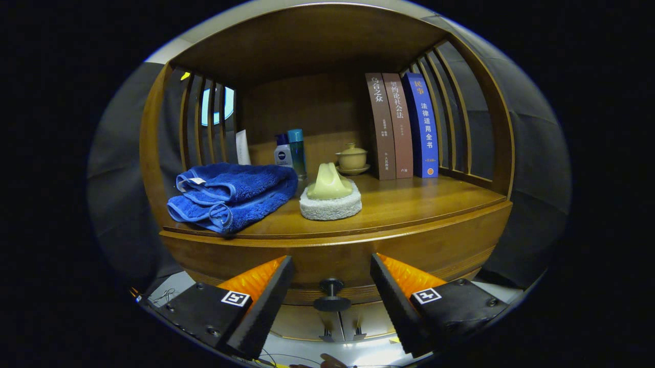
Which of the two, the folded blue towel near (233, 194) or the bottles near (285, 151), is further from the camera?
bottles
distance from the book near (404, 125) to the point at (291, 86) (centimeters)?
36.5
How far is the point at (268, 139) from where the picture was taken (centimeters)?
46.1
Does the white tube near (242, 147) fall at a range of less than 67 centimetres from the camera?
yep
